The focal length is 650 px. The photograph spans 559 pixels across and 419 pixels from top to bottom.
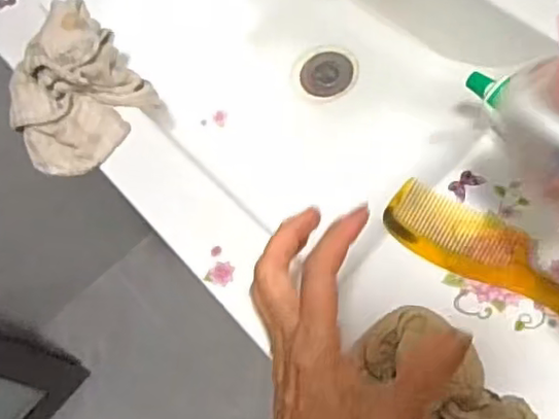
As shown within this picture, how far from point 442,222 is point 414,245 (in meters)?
0.028

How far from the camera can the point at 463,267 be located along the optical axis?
484 mm

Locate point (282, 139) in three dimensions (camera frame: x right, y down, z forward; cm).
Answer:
(0.5, -7.9, 71.7)

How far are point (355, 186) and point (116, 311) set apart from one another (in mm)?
896

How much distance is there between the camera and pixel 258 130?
73.0 cm

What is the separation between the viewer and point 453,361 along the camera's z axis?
30.0cm

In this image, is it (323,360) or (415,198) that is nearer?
(323,360)

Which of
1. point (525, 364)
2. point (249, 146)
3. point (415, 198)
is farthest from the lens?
point (249, 146)

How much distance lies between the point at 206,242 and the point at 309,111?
24.9 cm

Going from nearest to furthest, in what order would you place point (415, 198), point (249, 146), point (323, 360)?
1. point (323, 360)
2. point (415, 198)
3. point (249, 146)

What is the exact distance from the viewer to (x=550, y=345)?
0.445m

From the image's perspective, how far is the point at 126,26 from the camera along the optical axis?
2.419ft

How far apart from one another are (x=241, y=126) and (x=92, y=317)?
2.656ft

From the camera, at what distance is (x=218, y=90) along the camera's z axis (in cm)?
75.3

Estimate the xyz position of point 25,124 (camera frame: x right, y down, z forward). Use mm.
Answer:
(-229, -80, 603)

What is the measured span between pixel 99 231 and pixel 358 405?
113.9 centimetres

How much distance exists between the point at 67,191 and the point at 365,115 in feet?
2.612

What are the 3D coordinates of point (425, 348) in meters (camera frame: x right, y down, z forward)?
(0.068, 0.063, 0.303)

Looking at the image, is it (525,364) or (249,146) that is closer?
(525,364)

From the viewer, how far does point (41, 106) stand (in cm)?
60.1

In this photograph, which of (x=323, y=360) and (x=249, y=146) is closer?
(x=323, y=360)

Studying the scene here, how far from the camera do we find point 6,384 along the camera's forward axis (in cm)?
131.3

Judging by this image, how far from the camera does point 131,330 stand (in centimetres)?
141.2
